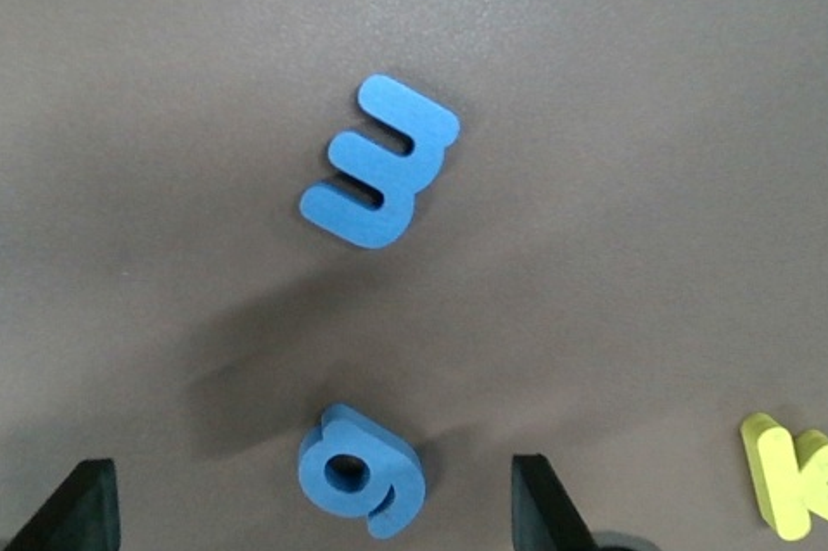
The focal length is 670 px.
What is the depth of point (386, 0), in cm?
14.6
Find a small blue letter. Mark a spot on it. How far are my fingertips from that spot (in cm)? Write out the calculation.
Where the fingertips would meet: at (315, 467), depth: about 16.4 cm
Small blue letter: at (381, 484), depth: about 16.3 cm
Forward = object depth - fingertip depth = 16.3 - 16.4 = -0.1 cm
Right of the fingertips: about 1.6 cm
Down from the fingertips: about 0.4 cm
Straight-line distance = sqrt(forward^2 + right^2 + down^2) = sqrt((-0.1)^2 + 1.6^2 + 0.4^2) = 1.7 cm
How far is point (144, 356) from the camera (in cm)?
16.2
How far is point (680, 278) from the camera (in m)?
0.162
